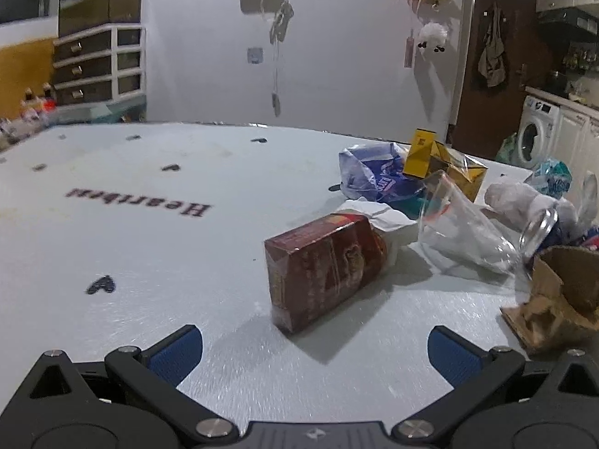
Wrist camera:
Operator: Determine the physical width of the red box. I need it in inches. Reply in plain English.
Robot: Just about 2.4 inches.
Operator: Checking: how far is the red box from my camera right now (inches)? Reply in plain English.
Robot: 8.5 inches from the camera.
